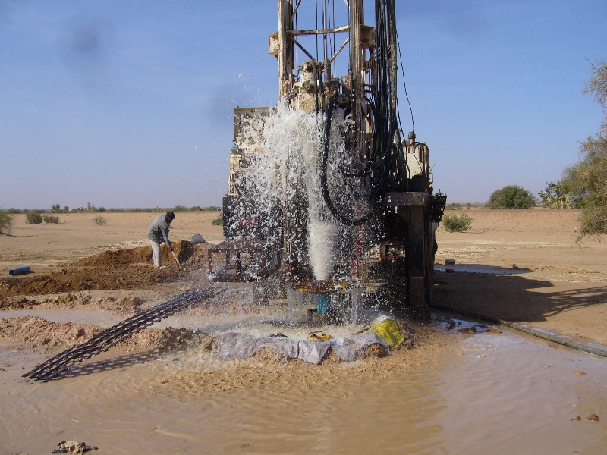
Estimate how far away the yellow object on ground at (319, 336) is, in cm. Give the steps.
Opposite edges: (308, 335), (331, 336)
Actual size ≈ 27.6 cm
Size in pixels = √((331 - 308)² + (336 - 335)²) = 23 px
Focal length ≈ 510 px
Depth = focal length × actual size / size in pixels = 510 × 27.6 / 23 = 612.0 cm
